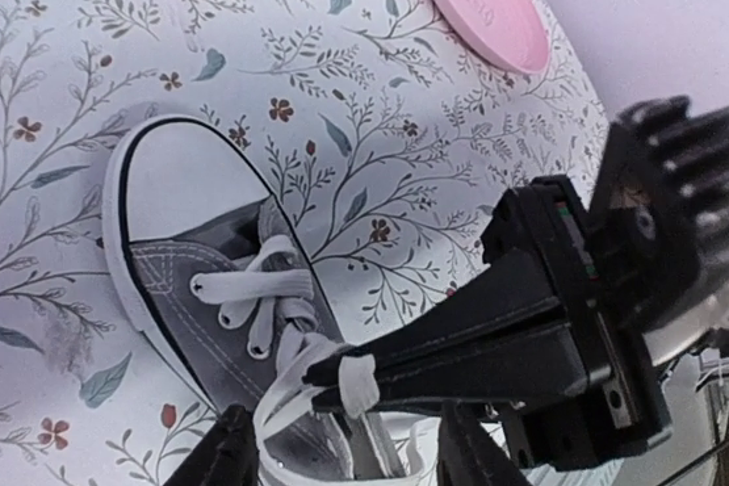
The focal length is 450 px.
I need to know whether the sneaker @ column 209, row 264 is less than 0.056 m from the hand's fingertips.
no
